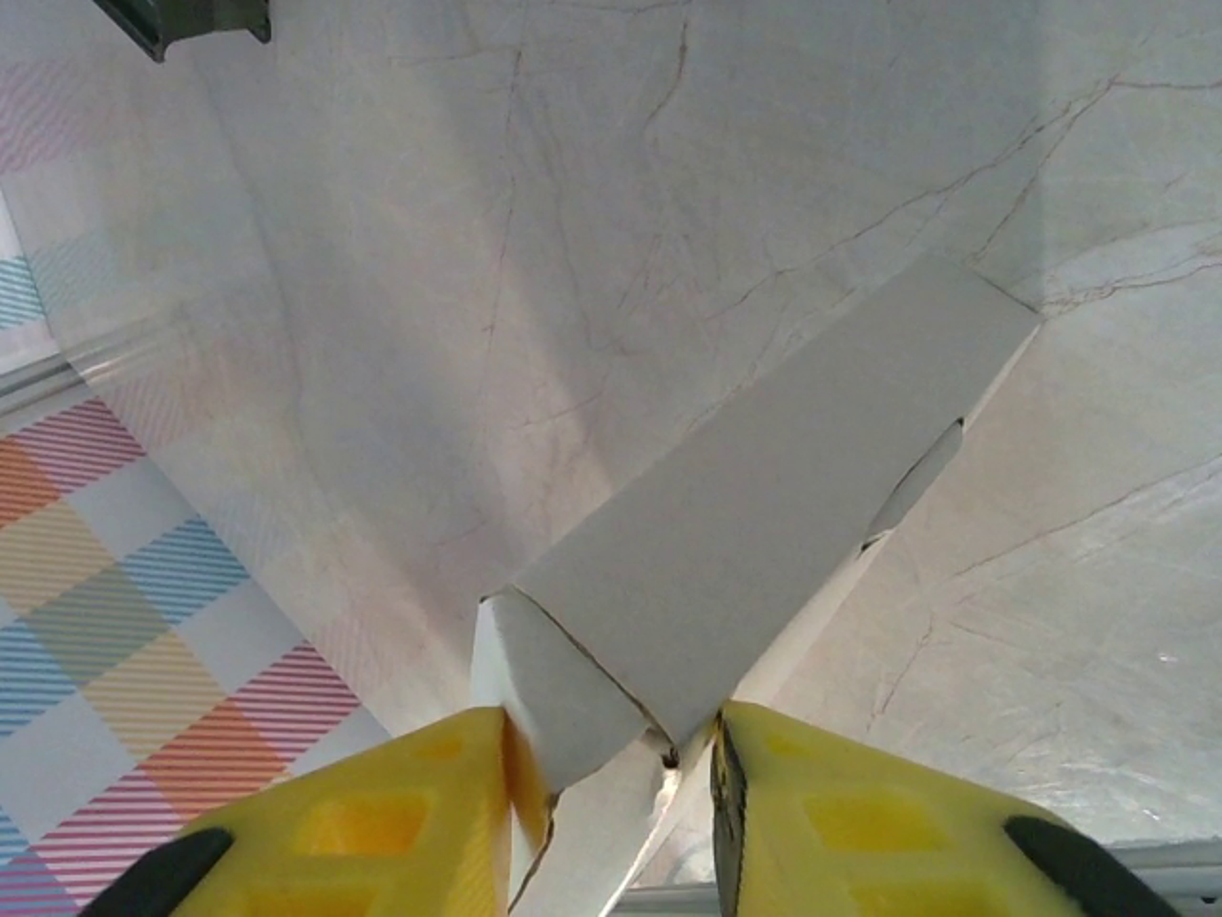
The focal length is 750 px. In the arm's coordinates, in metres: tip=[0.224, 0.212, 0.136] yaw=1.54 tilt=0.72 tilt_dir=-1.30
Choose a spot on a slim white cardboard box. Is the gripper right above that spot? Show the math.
Slim white cardboard box: pixel (613, 650)
Spot straight below the gripper: (614, 744)
Error right in the picture ≈ -0.002 m
Error up in the picture ≈ 0.014 m
Picture right, in the arm's axes = (cos(yaw), sin(yaw)) = (cos(1.54), sin(1.54)) = (0.031, 1.000)
Picture up, in the arm's axes = (-sin(yaw), cos(yaw)) = (-1.000, 0.031)
Move = error right × picture right + error up × picture up = -0.002 × (0.031, 1.000) + 0.014 × (-1.000, 0.031) = (-0.014, -0.002) m
New position = tip + move = (0.224, 0.212) + (-0.014, -0.002) = (0.210, 0.210) m
Length of the move = √((-0.014)² + (-0.002)²) = 0.014 m
Lined up (within 0.02 m)? 0.014 < 0.02, so yes
